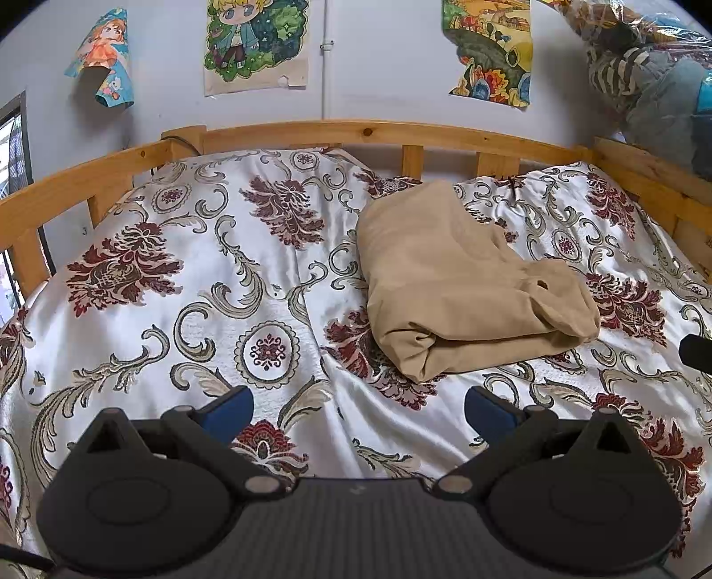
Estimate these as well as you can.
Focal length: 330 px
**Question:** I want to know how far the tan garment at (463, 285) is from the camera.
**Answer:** 309 millimetres, roughly.

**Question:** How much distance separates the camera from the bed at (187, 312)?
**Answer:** I'd estimate 296 millimetres.

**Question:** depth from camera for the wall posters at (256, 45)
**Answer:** The camera is 576 millimetres from the wall posters at (256, 45).

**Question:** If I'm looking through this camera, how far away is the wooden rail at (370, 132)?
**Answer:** I'd say 677 millimetres.

